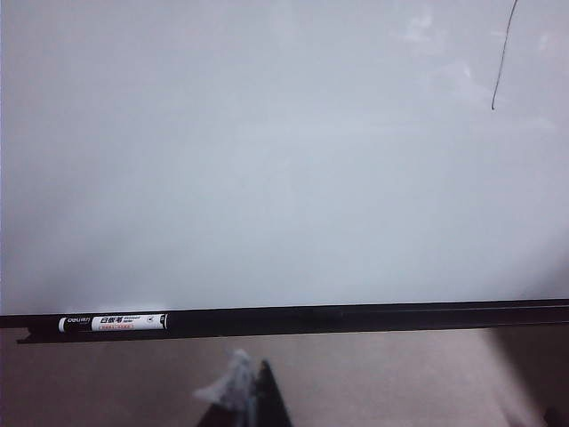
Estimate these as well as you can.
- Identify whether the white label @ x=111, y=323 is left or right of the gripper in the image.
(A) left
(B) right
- (A)
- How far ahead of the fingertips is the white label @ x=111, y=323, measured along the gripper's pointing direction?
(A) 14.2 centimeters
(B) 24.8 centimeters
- (B)
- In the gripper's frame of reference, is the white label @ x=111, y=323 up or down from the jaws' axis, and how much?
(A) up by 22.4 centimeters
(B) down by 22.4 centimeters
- (B)
